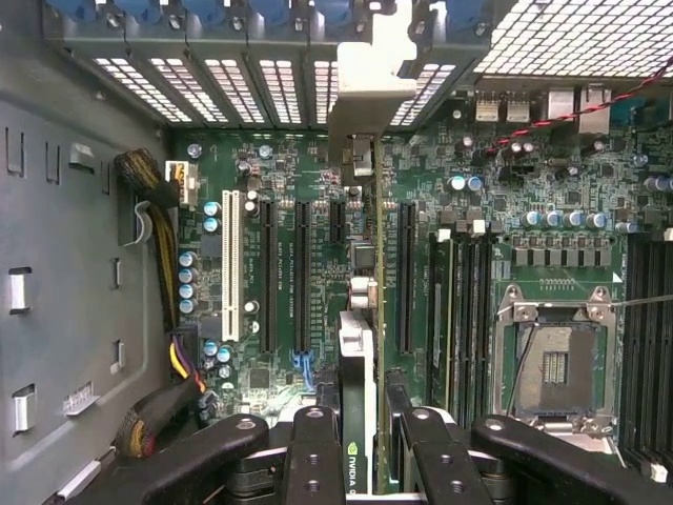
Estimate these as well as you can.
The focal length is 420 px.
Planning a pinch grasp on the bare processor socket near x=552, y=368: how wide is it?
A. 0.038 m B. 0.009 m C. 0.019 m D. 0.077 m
D. 0.077 m
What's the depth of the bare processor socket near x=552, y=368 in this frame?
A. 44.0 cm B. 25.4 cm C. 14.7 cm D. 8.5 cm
B. 25.4 cm
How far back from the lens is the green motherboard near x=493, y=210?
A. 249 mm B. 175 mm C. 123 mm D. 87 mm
A. 249 mm
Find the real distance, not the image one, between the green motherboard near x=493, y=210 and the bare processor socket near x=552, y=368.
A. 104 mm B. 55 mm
A. 104 mm
